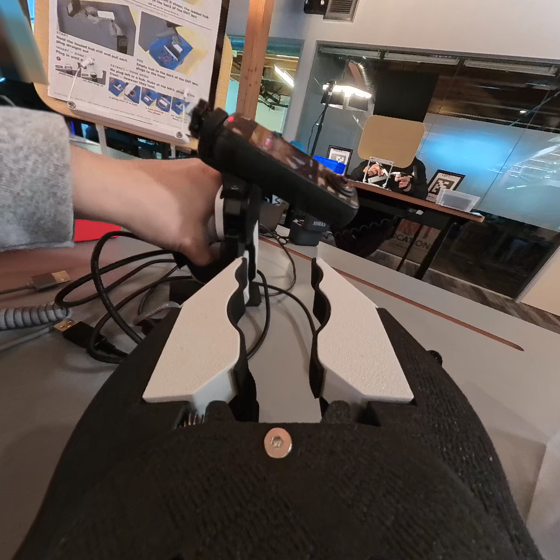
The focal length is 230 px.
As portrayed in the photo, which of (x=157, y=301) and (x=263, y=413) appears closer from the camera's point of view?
(x=263, y=413)

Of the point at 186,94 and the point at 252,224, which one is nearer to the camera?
the point at 252,224

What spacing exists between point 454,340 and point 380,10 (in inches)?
169.69

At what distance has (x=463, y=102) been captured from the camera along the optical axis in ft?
9.36

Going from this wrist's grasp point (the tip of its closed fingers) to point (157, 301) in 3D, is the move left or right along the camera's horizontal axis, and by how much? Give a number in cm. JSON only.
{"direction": "left", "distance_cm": 13.8}

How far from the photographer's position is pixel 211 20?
45.9 centimetres

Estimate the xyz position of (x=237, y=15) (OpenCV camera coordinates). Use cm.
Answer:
(-64.9, -404.9, 359.0)

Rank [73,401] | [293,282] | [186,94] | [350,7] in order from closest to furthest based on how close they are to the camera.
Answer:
1. [73,401]
2. [293,282]
3. [186,94]
4. [350,7]

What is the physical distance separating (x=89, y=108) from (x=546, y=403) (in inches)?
33.11

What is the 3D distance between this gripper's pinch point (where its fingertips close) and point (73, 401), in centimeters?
16.8

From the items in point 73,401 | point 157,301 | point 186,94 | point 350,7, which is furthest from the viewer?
point 350,7

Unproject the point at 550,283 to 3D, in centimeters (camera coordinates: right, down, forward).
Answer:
(337.6, 4.2, 292.9)

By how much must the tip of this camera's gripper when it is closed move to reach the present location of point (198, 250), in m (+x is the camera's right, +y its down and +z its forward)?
(-0.068, -0.011, 0.042)

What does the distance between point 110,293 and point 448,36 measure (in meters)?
4.24

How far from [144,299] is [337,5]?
454.3 centimetres

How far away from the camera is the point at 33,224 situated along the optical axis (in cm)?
13.5

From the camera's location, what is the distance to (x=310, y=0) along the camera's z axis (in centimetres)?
303.1

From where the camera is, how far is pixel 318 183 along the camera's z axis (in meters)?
0.16

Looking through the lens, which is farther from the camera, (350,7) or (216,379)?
(350,7)

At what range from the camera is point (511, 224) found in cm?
295.7

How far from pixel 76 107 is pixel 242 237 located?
0.52 m

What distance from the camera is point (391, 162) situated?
145.4 cm

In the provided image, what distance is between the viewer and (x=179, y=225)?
0.579 ft

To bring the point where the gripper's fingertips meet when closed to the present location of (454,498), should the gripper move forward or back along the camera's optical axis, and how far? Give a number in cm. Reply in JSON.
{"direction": "back", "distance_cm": 11.1}

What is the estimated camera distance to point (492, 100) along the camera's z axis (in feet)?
8.98

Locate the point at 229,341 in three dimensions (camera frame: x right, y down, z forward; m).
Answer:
(-0.017, 0.021, 0.079)

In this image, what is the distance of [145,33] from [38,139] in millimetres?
520
